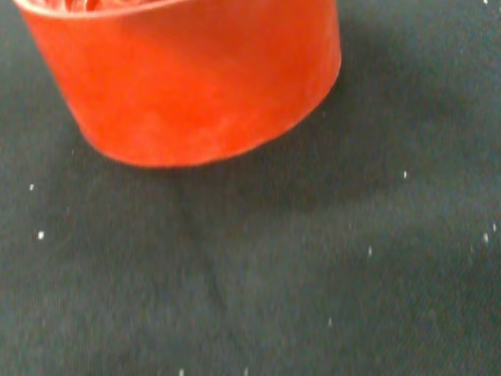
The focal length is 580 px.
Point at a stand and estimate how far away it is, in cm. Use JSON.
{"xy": [188, 67], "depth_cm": 14.9}
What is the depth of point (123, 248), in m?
0.154
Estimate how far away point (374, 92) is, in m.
0.174
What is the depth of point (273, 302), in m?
0.131
